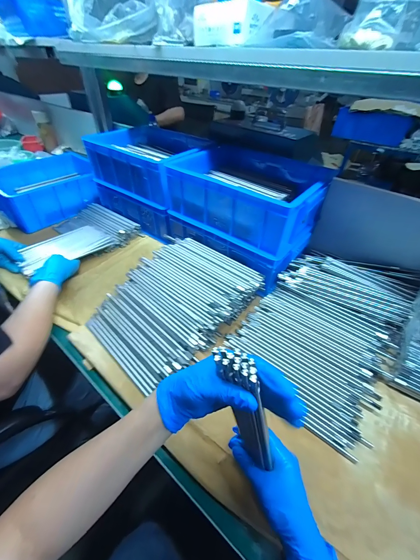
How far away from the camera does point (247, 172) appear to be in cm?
69.6

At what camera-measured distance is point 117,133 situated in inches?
33.23

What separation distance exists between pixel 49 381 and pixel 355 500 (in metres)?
0.676

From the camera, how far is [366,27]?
38.5cm

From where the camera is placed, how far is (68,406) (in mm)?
644

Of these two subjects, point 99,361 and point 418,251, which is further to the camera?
point 418,251

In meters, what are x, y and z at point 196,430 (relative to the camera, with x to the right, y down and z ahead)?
(-0.021, 0.236, 0.384)

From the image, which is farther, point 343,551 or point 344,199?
point 344,199

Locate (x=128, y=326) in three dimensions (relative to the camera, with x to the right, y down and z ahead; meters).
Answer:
(-0.171, 0.097, 0.512)

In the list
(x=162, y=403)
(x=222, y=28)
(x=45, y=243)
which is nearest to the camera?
(x=162, y=403)

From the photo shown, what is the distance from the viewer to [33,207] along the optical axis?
2.455ft

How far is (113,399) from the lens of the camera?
1.374ft

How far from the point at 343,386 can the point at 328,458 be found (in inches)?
4.76

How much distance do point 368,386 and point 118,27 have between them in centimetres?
106.7

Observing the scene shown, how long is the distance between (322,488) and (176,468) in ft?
0.673

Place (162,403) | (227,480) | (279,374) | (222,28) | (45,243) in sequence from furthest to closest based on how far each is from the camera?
1. (45,243)
2. (222,28)
3. (227,480)
4. (162,403)
5. (279,374)

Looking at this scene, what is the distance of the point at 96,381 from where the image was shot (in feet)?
1.463

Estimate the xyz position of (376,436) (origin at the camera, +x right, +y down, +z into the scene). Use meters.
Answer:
(0.267, 0.251, 0.394)

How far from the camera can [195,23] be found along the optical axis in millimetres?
507

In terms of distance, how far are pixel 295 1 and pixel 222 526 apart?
0.803 m

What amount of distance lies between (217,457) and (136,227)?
25.89 inches

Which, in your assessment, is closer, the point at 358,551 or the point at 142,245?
the point at 358,551

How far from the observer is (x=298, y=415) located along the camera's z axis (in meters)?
0.224
